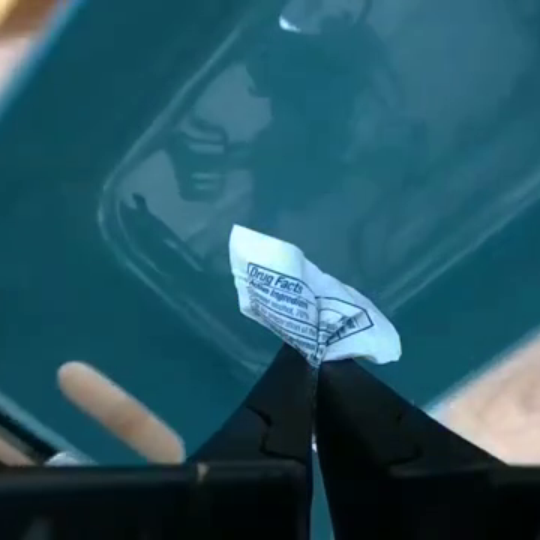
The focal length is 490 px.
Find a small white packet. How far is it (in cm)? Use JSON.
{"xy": [299, 302], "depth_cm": 10.1}
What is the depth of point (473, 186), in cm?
16.9
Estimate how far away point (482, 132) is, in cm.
16.2
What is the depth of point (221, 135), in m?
0.166
